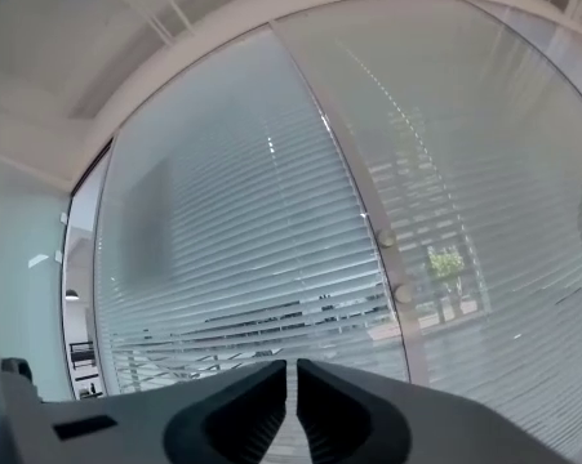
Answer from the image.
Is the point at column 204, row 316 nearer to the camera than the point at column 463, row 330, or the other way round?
The point at column 463, row 330
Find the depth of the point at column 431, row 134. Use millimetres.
393 mm
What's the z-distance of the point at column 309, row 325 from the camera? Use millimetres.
357 mm
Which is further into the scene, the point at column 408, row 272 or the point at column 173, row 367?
The point at column 173, row 367
